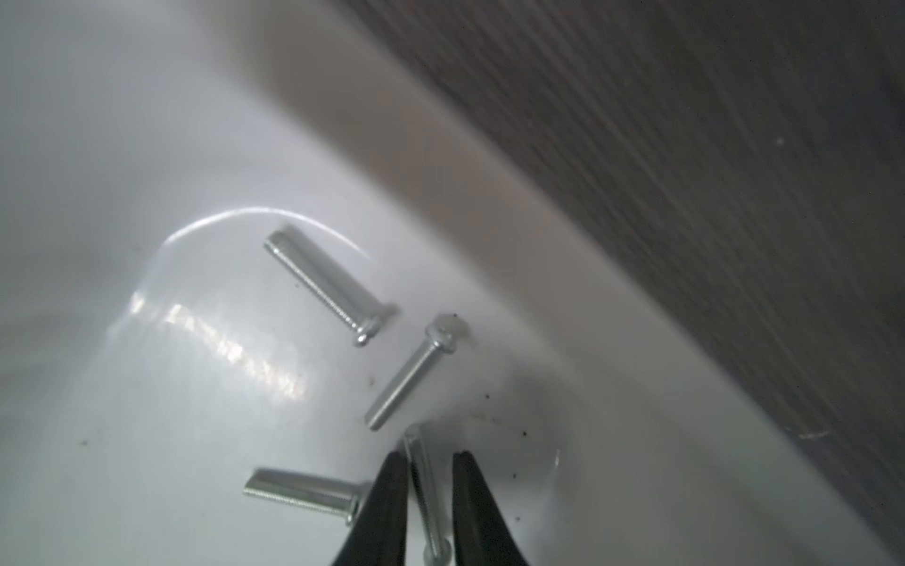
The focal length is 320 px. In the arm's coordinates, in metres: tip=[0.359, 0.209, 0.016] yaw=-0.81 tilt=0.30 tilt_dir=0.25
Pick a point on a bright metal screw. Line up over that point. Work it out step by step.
Bright metal screw: at (422, 482)
Going straight down, the gripper lands at: (439, 463)
Offset right in the picture ≈ -0.005 m
Offset up in the picture ≈ -0.004 m
Picture right, in the arm's axes = (cos(yaw), sin(yaw)) = (cos(-0.81), sin(-0.81)) = (0.689, -0.724)
Picture up, in the arm's axes = (-sin(yaw), cos(yaw)) = (0.724, 0.689)
Move = offset right × picture right + offset up × picture up = -0.005 × (0.689, -0.724) + (-0.004) × (0.724, 0.689) = (-0.006, 0.001) m
New position = tip + move = (0.359, 0.209) + (-0.006, 0.001) = (0.353, 0.210) m
Length of the move = √((-0.006)² + 0.001²) = 0.006 m
Lined up before moving (within 0.02 m)? 0.006 < 0.02, so yes
